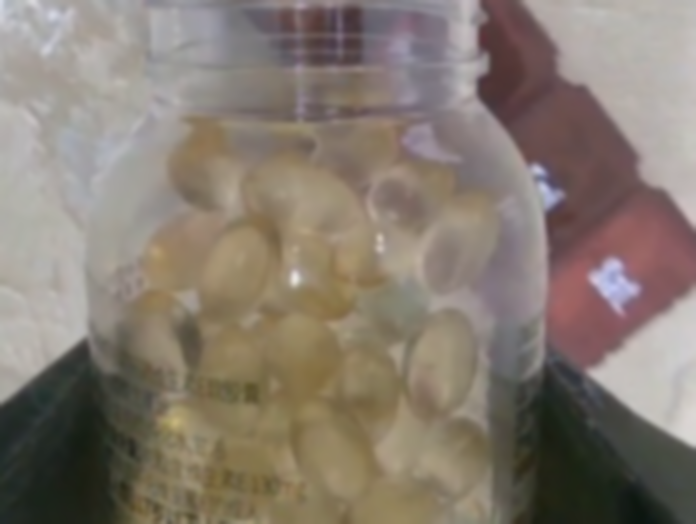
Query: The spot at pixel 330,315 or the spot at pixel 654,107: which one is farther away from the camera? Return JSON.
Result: {"estimate": "spot at pixel 654,107"}
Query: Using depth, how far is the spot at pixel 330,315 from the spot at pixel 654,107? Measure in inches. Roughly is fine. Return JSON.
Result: {"estimate_in": 6}
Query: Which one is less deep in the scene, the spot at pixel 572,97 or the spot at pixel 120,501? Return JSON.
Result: {"estimate": "spot at pixel 120,501"}
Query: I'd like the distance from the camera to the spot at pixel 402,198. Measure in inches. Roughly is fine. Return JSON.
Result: {"estimate_in": 4}
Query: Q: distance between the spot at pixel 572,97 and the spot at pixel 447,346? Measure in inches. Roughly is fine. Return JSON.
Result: {"estimate_in": 4}
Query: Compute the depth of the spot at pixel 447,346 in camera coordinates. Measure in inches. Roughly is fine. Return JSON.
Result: {"estimate_in": 4}
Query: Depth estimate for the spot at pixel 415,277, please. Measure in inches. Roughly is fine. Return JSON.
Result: {"estimate_in": 4}
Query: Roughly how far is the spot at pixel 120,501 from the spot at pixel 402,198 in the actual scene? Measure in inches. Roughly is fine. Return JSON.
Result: {"estimate_in": 2}
